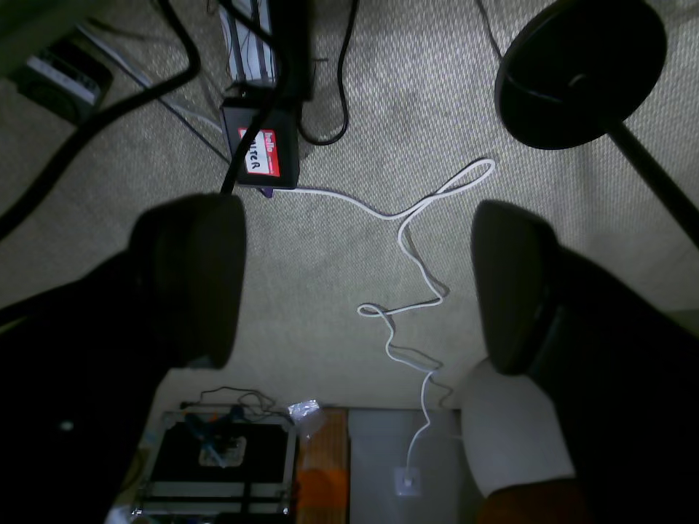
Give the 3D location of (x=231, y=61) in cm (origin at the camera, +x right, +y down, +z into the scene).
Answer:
(-16.2, -27.7, 55.2)

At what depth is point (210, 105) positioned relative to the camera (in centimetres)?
61.0

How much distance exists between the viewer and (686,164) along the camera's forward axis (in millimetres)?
660

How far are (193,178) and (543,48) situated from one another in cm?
58.2

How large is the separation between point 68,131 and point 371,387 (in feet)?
3.569

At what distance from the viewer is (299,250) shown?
2.785 feet

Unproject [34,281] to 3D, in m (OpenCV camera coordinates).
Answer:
(-0.751, 0.046, 0.953)

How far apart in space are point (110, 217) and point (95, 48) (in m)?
0.336

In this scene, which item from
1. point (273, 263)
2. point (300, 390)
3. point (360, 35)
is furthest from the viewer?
point (300, 390)

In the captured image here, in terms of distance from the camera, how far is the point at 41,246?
2.820 feet

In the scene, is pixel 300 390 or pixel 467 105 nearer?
pixel 467 105

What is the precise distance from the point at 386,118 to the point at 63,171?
573mm

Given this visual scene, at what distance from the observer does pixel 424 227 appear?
78.5 cm

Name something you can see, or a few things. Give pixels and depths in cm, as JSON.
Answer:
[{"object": "stand", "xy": [579, 69], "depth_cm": 53.0}]

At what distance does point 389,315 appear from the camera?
1024 mm

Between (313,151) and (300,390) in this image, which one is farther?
(300,390)

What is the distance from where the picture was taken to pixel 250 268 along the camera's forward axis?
2.933ft

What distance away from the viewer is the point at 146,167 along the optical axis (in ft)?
2.293
